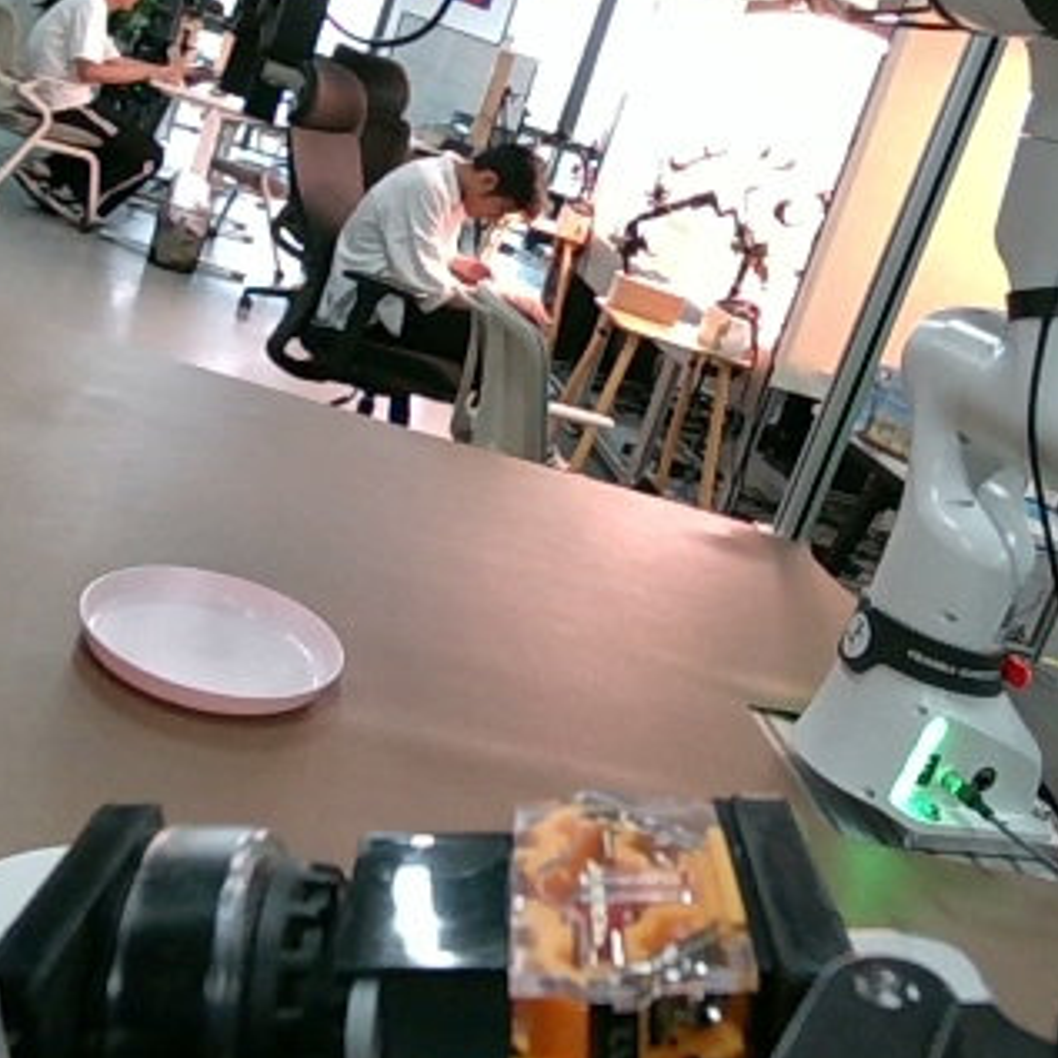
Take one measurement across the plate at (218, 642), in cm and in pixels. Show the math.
Actual span ≈ 18.1 cm
Edges: (82, 609), (338, 673)
Span in pixels = √((338 − 82)² + (673 − 609)²) = 264 px
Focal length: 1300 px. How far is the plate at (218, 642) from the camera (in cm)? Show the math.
Distance from the camera = focal length × actual span ÷ span in pixels = 1300 × 18.1 ÷ 264 = 89.1 cm
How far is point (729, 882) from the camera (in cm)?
13.1
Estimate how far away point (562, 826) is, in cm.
13.9
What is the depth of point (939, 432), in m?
1.005
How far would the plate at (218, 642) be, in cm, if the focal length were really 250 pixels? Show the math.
Distance from the camera = focal length × actual span ÷ span in pixels = 250 × 18.1 ÷ 264 = 17.1 cm
